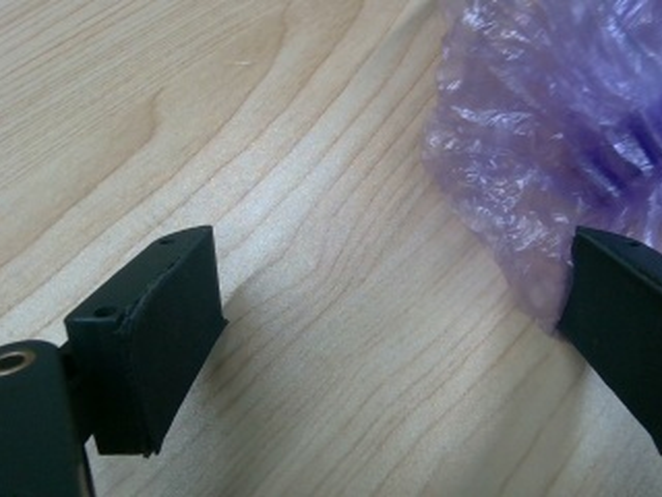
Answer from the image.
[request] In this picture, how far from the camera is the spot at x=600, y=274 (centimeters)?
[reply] 7.9 centimeters
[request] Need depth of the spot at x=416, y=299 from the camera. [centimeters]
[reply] 10.7 centimeters
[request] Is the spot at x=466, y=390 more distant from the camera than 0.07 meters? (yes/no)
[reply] yes
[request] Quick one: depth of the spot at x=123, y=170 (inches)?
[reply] 5.0 inches
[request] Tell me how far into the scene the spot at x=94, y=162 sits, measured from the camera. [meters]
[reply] 0.129 meters
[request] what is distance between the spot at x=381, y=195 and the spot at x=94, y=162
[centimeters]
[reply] 8.1 centimeters
